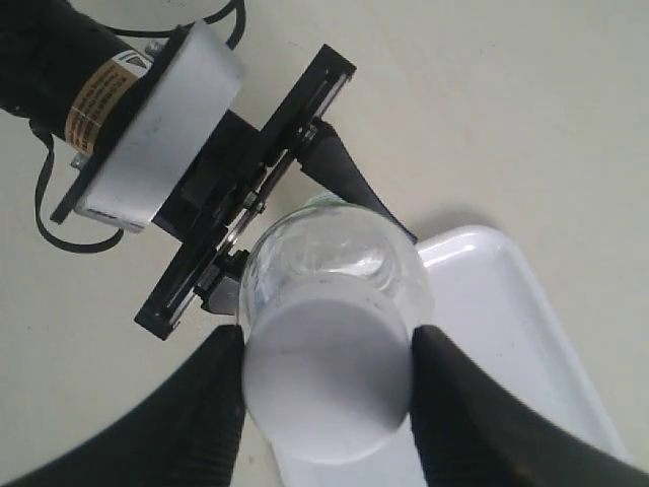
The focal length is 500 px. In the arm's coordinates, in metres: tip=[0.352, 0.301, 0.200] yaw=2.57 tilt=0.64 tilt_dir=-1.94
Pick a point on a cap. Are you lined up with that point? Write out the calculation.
Cap: at (325, 376)
Spot straight below the gripper: (366, 363)
Error right in the image ≈ 0.001 m
Error up in the image ≈ -0.002 m
Image right, in the arm's axes = (cos(yaw), sin(yaw)) = (cos(2.57), sin(2.57)) = (-0.841, 0.541)
Image up, in the arm's axes = (-sin(yaw), cos(yaw)) = (-0.541, -0.841)
Move = error right × image right + error up × image up = 0.001 × (-0.841, 0.541) + (-0.002) × (-0.541, -0.841) = (0.000, 0.002) m
Target = tip + move = (0.352, 0.301) + (0.000, 0.002) = (0.352, 0.303) m
Distance to move = √(0.000² + 0.002²) = 0.002 m
Lined up (within 0.02 m)? 0.002 < 0.02, so yes
